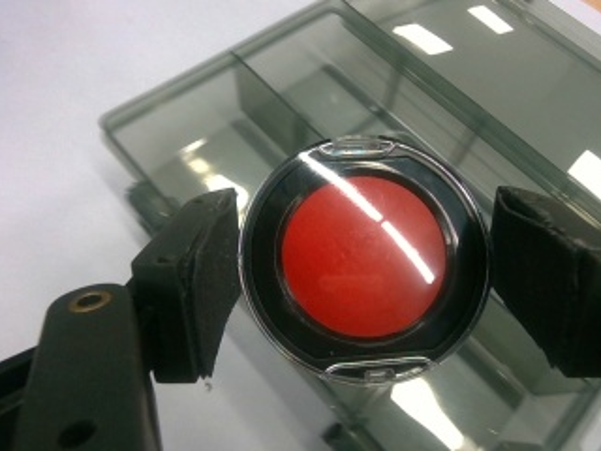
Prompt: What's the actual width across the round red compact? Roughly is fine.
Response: 5 cm

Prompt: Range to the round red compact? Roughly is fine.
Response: 9 cm

